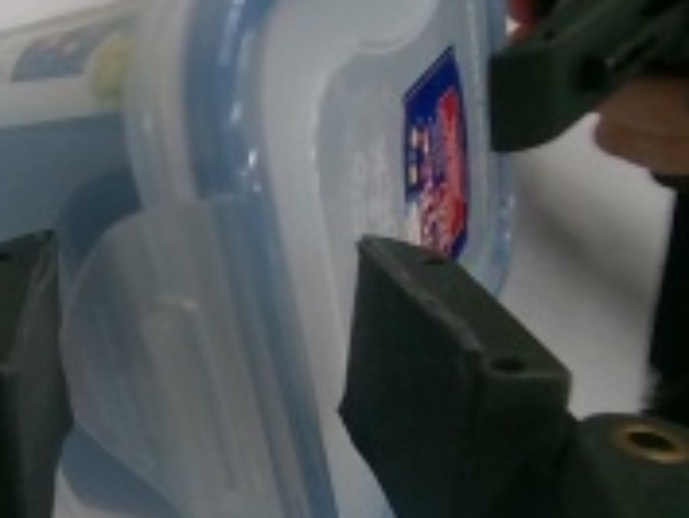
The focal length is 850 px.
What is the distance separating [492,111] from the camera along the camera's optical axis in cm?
18.4

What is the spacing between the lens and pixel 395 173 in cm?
14.5

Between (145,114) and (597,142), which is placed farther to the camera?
(597,142)

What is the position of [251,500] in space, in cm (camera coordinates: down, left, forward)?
(3.3, 1.3, 11.5)

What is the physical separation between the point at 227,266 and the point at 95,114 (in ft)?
0.089

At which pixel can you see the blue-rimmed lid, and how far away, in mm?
(340, 111), 121 mm

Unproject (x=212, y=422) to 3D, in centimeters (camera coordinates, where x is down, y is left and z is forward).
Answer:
(2.2, 1.8, 11.1)

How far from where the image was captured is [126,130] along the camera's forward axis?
0.328 ft

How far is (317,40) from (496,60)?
74 millimetres

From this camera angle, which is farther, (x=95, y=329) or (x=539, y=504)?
(x=95, y=329)

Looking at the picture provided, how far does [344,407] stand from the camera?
0.112 metres

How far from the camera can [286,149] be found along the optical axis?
0.106 meters

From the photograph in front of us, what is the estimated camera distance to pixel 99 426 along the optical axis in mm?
123

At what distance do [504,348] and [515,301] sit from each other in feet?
0.661

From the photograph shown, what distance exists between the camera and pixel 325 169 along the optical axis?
11.7 cm

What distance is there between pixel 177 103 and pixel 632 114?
0.196m

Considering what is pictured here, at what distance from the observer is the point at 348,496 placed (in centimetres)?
12.2

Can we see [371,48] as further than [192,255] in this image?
Yes
